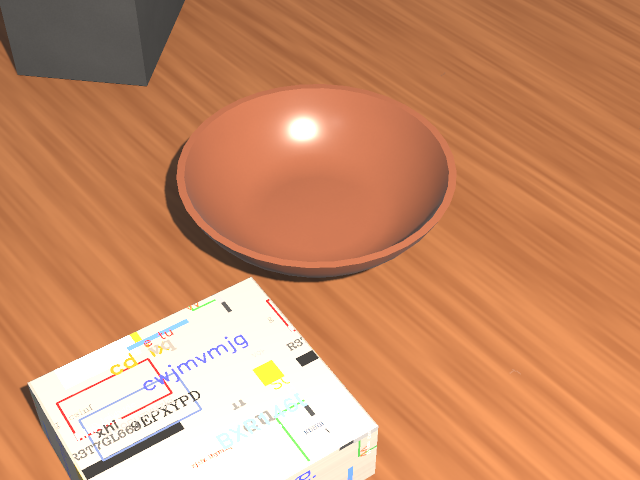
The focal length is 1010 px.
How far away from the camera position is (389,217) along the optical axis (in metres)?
0.413

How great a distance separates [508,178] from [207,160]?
0.130m

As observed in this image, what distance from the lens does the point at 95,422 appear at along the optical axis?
1.025 ft

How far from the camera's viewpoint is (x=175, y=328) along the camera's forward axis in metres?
0.339

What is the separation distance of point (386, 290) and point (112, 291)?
0.347 feet

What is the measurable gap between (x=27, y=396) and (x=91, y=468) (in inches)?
2.57

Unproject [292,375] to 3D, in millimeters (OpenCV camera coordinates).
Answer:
(-9, 44, 325)

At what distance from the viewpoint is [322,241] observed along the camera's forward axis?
1.324 ft

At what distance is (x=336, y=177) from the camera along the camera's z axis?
0.431 m

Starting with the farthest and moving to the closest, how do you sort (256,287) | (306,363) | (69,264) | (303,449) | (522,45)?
1. (522,45)
2. (69,264)
3. (256,287)
4. (306,363)
5. (303,449)

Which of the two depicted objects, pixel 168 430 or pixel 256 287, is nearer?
pixel 168 430

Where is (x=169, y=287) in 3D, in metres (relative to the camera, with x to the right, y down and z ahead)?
(-0.058, 0.018, 0.391)

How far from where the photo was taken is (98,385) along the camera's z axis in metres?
0.323

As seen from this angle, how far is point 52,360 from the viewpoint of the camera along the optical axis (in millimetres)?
366

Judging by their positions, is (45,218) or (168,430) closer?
(168,430)

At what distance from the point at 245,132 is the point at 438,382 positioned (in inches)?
5.52

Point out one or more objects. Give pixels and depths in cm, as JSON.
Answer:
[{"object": "bowl", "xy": [316, 179], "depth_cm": 43.0}]

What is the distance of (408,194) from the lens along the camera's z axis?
415 millimetres
